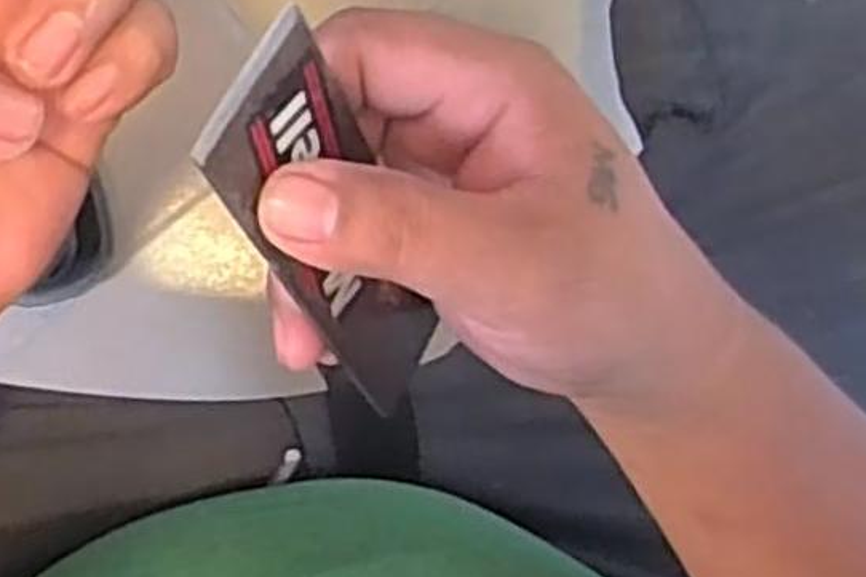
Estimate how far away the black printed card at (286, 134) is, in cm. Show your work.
Edges: (238, 75), (406, 401)
Actual size: about 8.9 cm
Apparent size = sqrt((406 - 238)^2 + (401 - 75)^2) = 367 px
Focal length: about 1140 px
Depth = focal length * actual size / apparent size = 1140 * 8.9 / 367 = 27.6 cm
